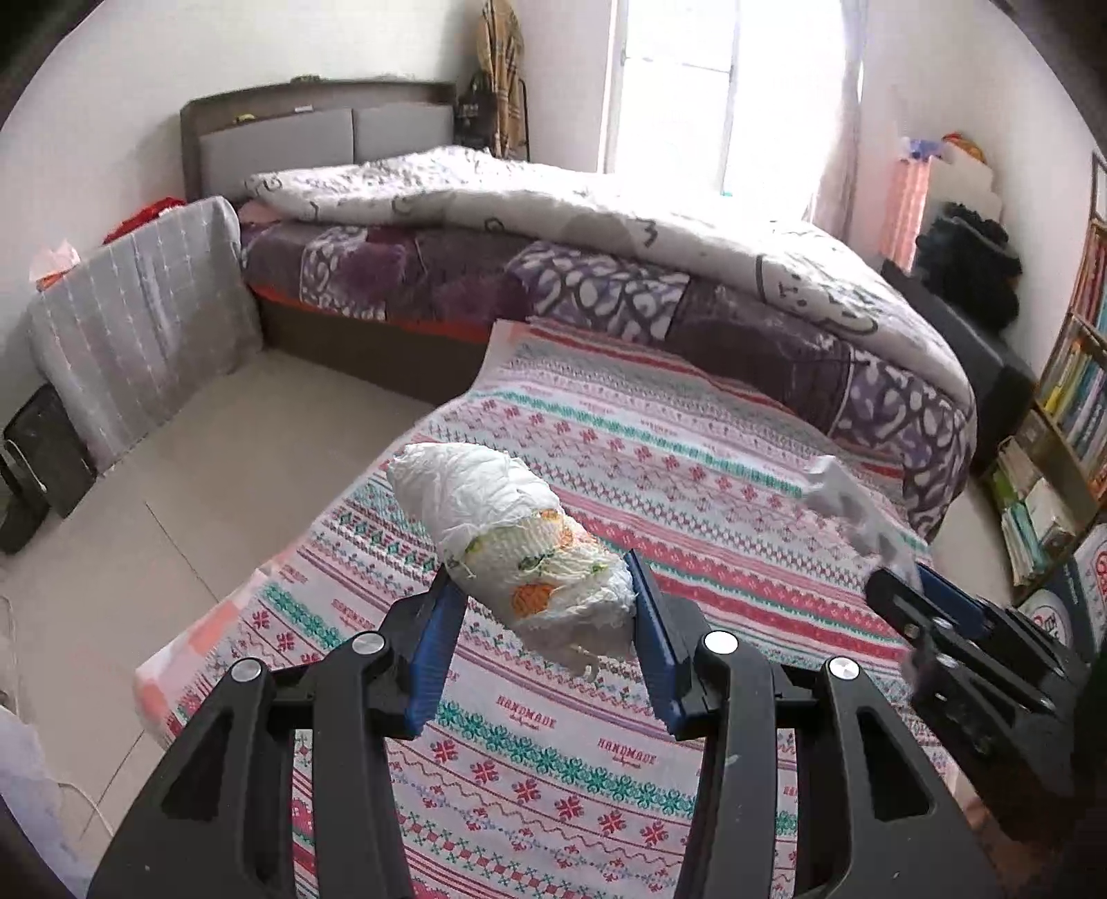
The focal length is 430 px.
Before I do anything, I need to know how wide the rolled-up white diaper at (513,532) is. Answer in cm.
3.3 centimetres

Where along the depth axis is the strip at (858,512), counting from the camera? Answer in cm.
14.0 centimetres

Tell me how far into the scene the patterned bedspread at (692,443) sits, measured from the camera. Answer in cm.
43.0 centimetres

